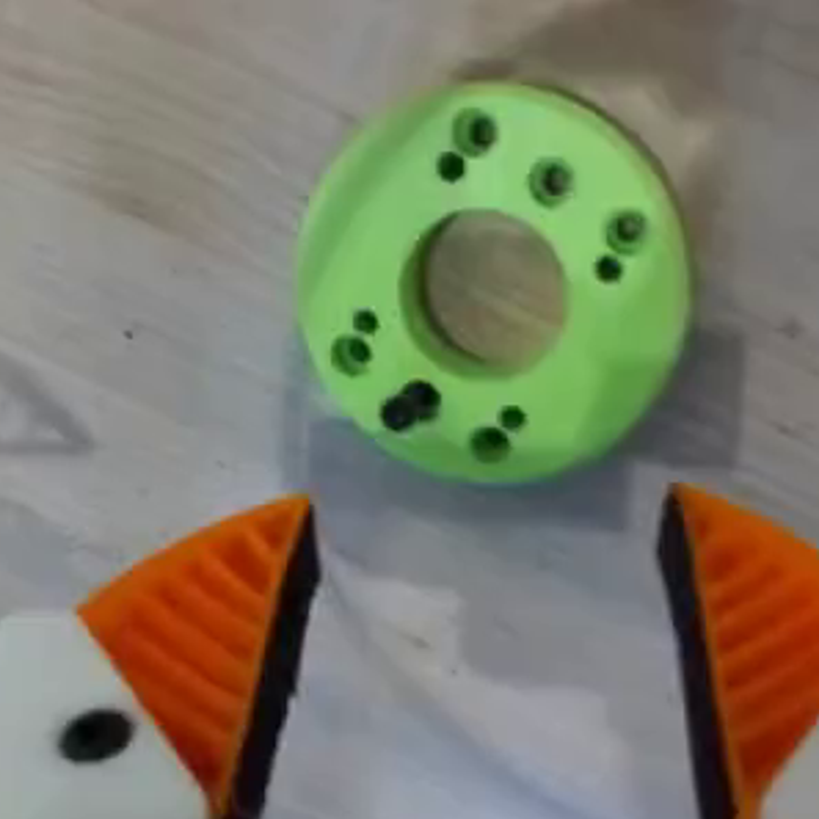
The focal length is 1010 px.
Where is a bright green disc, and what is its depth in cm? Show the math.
Pixel: (492, 147)
Opposite edges: (493, 84), (493, 481)
Size in pixels = 481 - 84 = 397 px
True size ≈ 8.7 cm
Distance = focal length * true size / size in pixels = 1010 * 8.7 / 397 = 22.1 cm
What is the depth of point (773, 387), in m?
0.238
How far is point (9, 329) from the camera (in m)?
0.270
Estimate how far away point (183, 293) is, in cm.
25.7
